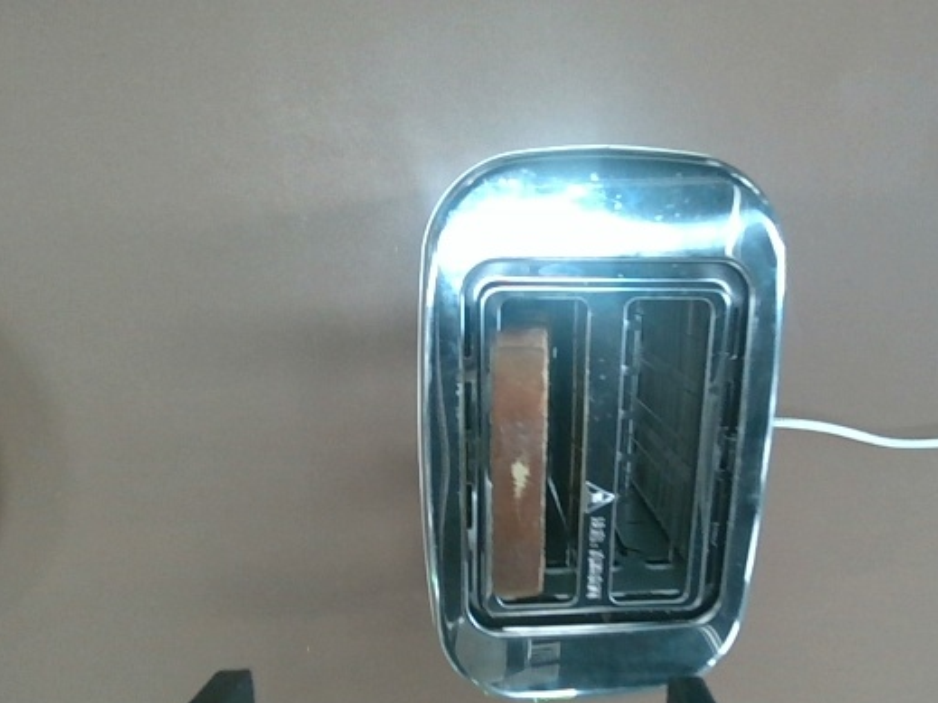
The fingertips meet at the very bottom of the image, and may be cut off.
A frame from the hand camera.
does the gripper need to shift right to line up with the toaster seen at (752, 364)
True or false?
true

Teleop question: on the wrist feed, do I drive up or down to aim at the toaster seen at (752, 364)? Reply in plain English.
Camera frame says up.

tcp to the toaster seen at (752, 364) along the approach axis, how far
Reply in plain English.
Around 5.6 inches forward.

